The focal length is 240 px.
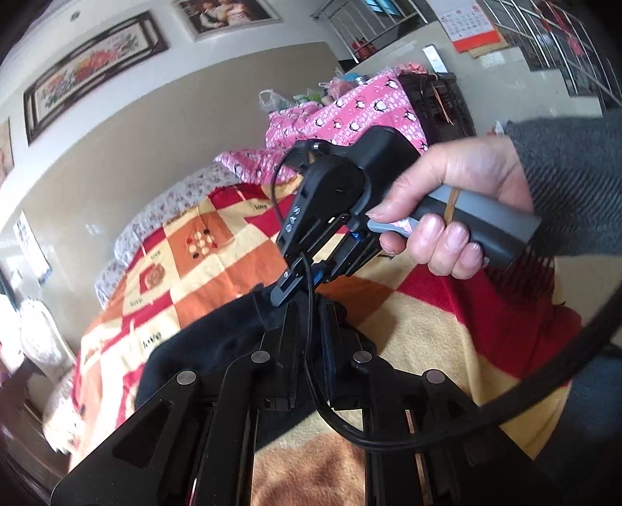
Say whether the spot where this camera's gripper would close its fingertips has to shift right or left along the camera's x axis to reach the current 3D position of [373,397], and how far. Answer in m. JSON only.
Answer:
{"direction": "right", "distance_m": 0.019}

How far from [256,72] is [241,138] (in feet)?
1.89

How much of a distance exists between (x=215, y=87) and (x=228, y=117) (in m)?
0.27

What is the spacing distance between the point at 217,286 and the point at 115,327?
49.6 centimetres

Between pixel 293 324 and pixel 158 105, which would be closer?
pixel 293 324

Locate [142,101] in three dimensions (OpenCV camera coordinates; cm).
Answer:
(-107.6, -99.6, 104.5)

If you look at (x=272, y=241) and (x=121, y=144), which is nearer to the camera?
(x=272, y=241)

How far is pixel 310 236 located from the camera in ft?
0.53

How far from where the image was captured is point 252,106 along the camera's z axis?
1.42m

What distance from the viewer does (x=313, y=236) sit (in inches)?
6.39

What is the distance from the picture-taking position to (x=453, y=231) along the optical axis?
123 mm

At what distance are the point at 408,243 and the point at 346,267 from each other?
6.2 centimetres

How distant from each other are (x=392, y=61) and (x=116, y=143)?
6.839ft

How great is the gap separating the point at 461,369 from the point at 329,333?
0.14m

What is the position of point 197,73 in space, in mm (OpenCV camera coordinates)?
(-764, -1256, 1179)

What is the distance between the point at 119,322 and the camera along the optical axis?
0.60m

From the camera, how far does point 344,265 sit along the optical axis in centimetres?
19.5

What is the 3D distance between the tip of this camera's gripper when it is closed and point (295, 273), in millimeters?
58

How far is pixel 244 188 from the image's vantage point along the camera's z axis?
3.608 feet

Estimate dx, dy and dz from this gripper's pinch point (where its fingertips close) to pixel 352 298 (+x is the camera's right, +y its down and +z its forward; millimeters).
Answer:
(45, 10, 107)

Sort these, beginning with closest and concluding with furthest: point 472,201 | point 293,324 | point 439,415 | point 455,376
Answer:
1. point 439,415
2. point 293,324
3. point 472,201
4. point 455,376

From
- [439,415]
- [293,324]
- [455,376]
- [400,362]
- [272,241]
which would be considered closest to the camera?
[439,415]

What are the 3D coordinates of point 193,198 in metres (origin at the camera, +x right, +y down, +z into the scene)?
(-0.562, -0.274, 1.068)

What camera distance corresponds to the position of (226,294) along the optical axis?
440 mm

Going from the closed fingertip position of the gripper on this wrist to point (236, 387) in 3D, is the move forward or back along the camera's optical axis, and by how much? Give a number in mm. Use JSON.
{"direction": "back", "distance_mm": 69}

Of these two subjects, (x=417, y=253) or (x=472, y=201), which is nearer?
(x=472, y=201)

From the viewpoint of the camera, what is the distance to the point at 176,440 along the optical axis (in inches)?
1.59
